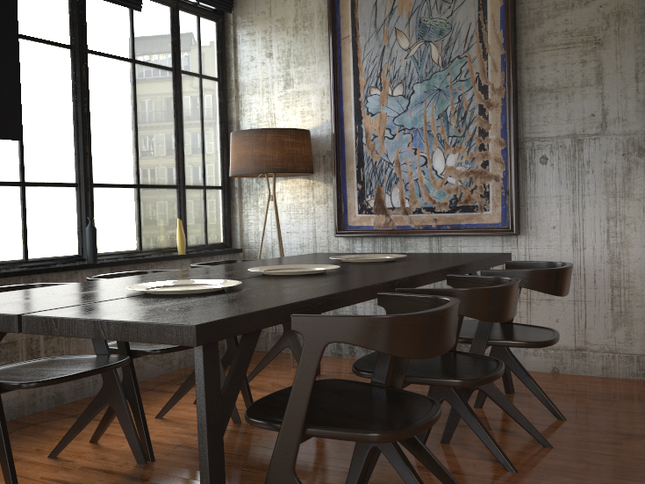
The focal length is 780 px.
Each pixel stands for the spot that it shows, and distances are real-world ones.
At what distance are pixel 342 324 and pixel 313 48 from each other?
4948mm

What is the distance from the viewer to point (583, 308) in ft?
20.1

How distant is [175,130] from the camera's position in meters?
6.88

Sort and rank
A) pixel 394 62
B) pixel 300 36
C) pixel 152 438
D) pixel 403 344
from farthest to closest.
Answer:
pixel 300 36
pixel 394 62
pixel 152 438
pixel 403 344

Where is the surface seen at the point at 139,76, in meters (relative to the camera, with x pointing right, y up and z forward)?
(-1.54, 1.38, 6.47)

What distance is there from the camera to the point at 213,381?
2.65 metres

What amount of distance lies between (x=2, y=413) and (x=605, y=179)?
4.56m

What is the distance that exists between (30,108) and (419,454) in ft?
12.2

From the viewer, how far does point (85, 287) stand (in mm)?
3814

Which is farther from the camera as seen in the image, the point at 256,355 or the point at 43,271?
the point at 256,355

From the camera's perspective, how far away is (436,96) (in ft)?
21.5

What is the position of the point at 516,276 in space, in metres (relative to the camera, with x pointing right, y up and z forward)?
(1.07, -0.19, 4.34)

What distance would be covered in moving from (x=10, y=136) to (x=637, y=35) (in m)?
4.58

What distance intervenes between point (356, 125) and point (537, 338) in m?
3.01

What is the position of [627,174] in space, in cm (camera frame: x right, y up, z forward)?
(229, 51, 592)

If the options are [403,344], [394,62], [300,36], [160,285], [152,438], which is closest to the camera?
[403,344]

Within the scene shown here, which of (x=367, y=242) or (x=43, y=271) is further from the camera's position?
(x=367, y=242)

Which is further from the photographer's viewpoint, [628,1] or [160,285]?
[628,1]

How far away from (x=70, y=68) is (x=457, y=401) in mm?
3775

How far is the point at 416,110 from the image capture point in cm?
663

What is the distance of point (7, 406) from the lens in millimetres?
5165

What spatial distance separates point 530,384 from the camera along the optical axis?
16.4 ft

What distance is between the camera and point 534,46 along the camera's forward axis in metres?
6.20
